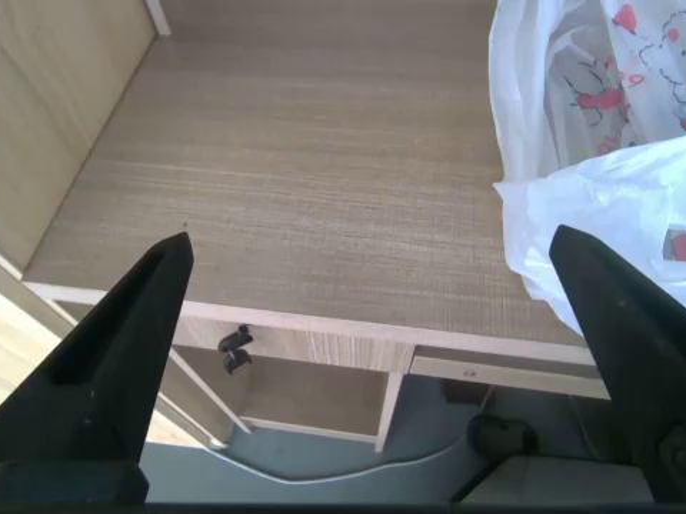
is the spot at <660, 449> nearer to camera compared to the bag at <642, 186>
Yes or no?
yes
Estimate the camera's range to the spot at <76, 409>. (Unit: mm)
about 72 millimetres
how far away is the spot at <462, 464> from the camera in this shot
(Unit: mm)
about 868 millimetres
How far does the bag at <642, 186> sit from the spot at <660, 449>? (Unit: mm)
about 144 millimetres
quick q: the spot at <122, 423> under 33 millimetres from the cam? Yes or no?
no
